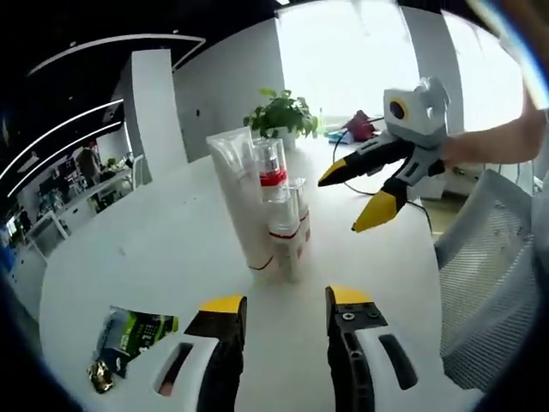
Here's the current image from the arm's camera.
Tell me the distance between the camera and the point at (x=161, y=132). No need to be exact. 7 feet
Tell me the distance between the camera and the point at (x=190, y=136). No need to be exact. 10 feet
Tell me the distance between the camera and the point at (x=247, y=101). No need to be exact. 8 feet
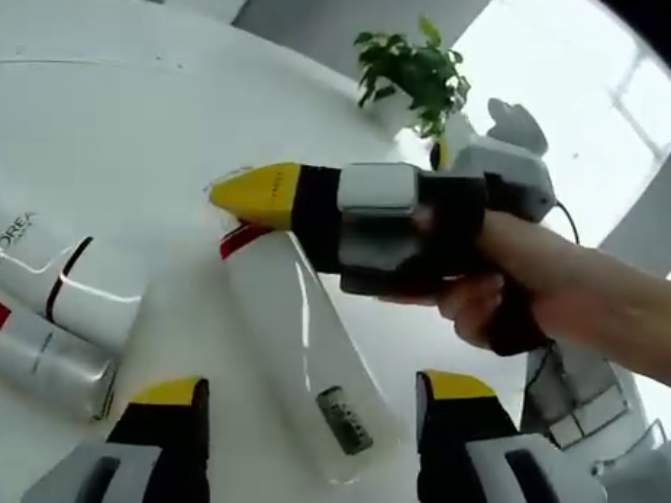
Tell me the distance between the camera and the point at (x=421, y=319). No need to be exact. 1 foot
